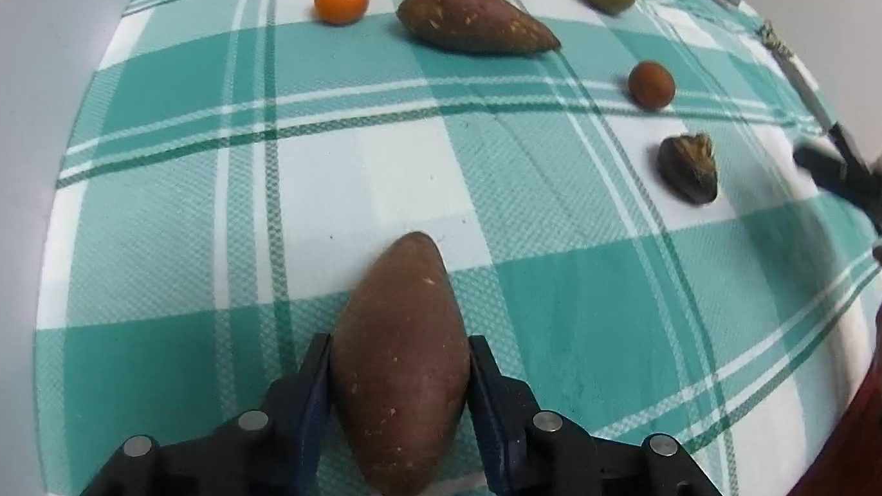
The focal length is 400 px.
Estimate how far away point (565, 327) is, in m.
0.137
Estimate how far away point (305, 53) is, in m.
0.200
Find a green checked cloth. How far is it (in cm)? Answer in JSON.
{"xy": [249, 149], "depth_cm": 16.6}
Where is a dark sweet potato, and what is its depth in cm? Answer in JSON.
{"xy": [400, 358], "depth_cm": 9.4}
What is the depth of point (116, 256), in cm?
13.8
